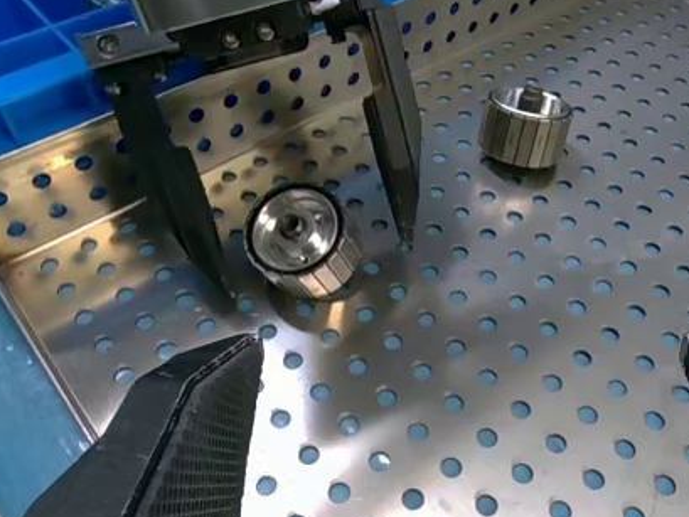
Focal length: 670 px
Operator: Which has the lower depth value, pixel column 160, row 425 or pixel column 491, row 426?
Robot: Going with pixel column 160, row 425.
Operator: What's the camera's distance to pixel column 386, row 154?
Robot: That's 221 mm.
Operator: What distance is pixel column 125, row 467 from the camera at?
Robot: It's roughly 66 mm from the lens.
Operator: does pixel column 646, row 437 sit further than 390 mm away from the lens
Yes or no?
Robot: No.
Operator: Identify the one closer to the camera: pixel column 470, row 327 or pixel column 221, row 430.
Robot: Pixel column 221, row 430 is in front.
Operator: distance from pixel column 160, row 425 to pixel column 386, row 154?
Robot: approx 162 mm
